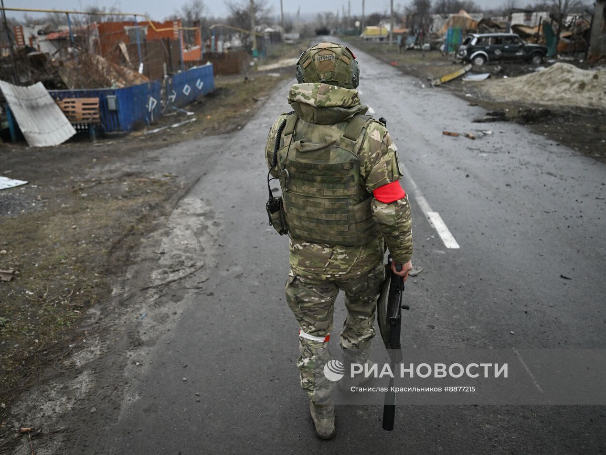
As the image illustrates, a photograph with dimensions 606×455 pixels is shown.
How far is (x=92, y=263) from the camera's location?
4.75 m

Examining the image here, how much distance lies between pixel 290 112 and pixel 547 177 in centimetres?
602

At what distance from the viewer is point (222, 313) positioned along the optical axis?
3894 millimetres

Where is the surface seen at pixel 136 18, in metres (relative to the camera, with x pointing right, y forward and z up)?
(-6.16, 16.99, 7.75)

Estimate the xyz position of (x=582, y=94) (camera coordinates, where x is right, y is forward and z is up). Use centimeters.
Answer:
(867, 1383, 411)

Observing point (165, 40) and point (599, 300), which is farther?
point (165, 40)

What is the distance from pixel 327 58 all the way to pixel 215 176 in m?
5.80

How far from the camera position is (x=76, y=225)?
570 cm

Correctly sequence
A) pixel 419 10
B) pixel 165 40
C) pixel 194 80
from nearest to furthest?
1. pixel 194 80
2. pixel 165 40
3. pixel 419 10

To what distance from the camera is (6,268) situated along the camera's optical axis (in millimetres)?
4614

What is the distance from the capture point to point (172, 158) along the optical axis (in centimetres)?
920

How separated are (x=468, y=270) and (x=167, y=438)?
3108mm

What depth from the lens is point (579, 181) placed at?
685 cm

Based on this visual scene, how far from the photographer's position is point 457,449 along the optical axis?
2.49 meters

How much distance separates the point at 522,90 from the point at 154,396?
54.8 ft

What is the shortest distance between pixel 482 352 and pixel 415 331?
513mm

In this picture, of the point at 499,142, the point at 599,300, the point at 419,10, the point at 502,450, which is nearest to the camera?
the point at 502,450

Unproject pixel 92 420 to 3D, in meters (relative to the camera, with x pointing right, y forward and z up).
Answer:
(-1.28, 2.80, -1.17)

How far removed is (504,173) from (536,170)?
60cm

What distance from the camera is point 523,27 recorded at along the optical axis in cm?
3123

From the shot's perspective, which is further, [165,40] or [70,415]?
[165,40]

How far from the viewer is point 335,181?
2.37 metres

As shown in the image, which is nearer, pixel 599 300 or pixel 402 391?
pixel 402 391
